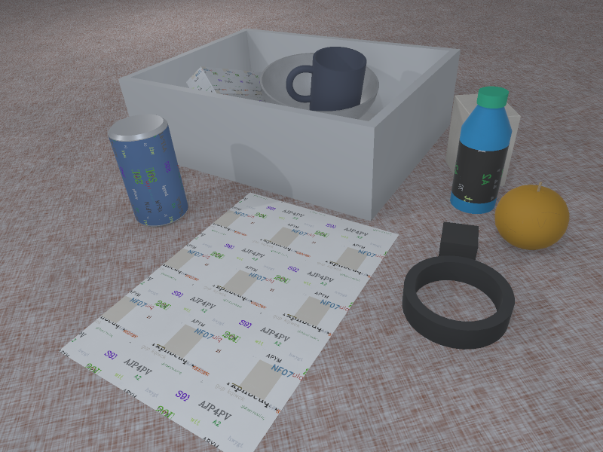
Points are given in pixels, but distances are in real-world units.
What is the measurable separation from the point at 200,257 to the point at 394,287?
21.4cm

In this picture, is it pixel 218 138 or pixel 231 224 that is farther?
pixel 218 138

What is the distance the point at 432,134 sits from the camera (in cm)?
67.4

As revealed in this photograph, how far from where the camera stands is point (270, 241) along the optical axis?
52.8 centimetres

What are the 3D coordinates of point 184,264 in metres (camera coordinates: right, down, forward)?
(-0.129, 0.042, 0.505)

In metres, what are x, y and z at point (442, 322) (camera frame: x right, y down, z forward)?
(0.119, 0.081, 0.387)

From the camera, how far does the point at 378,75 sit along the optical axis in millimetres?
755

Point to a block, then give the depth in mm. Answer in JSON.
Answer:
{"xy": [459, 240], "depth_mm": 455}

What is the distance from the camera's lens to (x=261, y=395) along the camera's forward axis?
1.205 feet

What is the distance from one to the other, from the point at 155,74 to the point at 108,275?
1.143 feet

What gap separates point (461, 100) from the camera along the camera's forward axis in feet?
1.909

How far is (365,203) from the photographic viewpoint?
538 millimetres

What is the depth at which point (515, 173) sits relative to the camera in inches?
24.26

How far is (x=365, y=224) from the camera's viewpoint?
545 mm

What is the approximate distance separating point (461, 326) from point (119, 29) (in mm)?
1458

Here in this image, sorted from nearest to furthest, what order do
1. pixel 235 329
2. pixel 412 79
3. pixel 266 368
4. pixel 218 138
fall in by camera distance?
pixel 266 368 → pixel 235 329 → pixel 218 138 → pixel 412 79

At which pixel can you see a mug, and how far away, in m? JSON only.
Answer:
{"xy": [332, 82], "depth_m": 0.618}

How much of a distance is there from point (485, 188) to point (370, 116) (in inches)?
12.33

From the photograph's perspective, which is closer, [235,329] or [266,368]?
[266,368]

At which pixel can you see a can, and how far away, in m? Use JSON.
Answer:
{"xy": [149, 169], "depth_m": 0.515}
